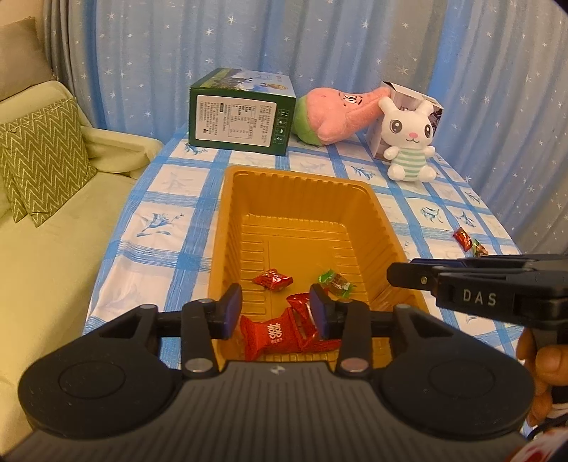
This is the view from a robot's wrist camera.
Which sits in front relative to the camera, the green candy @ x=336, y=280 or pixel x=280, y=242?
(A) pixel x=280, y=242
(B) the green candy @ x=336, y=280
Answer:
(B)
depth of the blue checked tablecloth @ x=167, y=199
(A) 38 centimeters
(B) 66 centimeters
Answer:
(A)
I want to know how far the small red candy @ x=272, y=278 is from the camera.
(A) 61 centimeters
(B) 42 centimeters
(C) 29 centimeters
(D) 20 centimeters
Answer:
(C)
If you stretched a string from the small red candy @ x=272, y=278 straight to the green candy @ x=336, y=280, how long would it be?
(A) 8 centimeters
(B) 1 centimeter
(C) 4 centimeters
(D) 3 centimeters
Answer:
(A)
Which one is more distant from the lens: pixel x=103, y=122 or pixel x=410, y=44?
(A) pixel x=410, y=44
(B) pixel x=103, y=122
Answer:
(B)
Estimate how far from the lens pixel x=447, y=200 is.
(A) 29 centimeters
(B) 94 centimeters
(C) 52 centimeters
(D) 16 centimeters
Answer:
(C)
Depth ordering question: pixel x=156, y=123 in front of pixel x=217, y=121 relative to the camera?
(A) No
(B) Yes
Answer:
(A)
